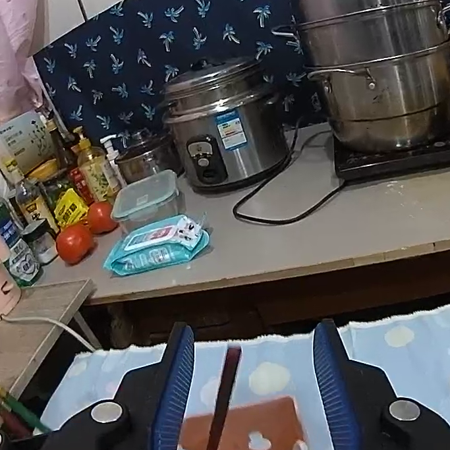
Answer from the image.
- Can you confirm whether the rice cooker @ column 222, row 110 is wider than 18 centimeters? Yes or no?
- Yes
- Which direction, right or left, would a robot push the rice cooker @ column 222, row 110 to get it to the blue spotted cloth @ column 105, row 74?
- Left
